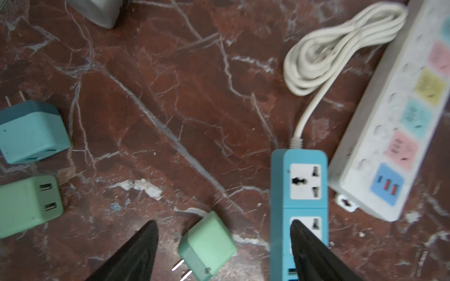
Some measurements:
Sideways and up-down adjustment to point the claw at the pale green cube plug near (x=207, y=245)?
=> 15 millimeters to the left / 68 millimeters down.
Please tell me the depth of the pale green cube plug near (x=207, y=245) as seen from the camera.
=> Roughly 155 millimeters.
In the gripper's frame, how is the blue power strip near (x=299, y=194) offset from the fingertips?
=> 79 millimeters to the right / 32 millimeters down / 58 millimeters forward.
